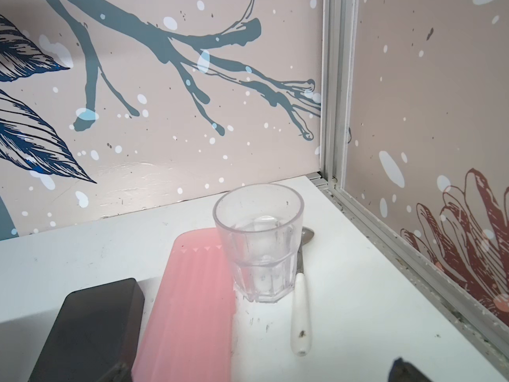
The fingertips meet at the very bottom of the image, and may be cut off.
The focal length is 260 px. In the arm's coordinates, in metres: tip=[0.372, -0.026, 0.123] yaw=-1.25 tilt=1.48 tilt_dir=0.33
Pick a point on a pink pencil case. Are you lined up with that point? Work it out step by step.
Pink pencil case: pixel (186, 338)
Going straight down, the gripper lands: below the picture
Error right in the picture ~ -0.076 m
Error up in the picture ~ 0.102 m
Picture right, in the arm's axes = (cos(yaw), sin(yaw)) = (cos(-1.25), sin(-1.25)) = (0.315, -0.949)
Picture up, in the arm's axes = (-sin(yaw), cos(yaw)) = (0.949, 0.315)
Move = error right * picture right + error up * picture up = -0.076 * (0.315, -0.949) + 0.102 * (0.949, 0.315) = (0.073, 0.104) m
New position = tip + move = (0.372, -0.026) + (0.073, 0.104) = (0.445, 0.078) m
Distance to move = sqrt(0.073**2 + 0.104**2) = 0.127 m
Lined up (within 0.02 m)? 0.127 >= 0.02, so no
